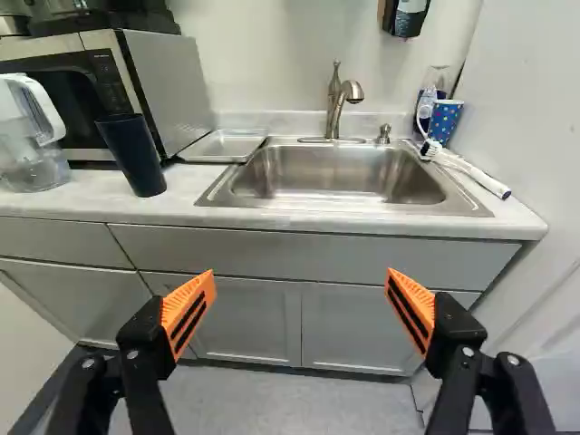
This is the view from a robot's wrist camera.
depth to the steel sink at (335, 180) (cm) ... 78.7
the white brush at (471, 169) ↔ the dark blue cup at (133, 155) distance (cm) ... 75.6
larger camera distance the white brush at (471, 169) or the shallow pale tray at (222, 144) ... shallow pale tray
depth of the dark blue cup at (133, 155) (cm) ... 41.7
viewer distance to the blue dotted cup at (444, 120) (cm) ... 63.7
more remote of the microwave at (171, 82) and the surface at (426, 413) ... surface at (426, 413)
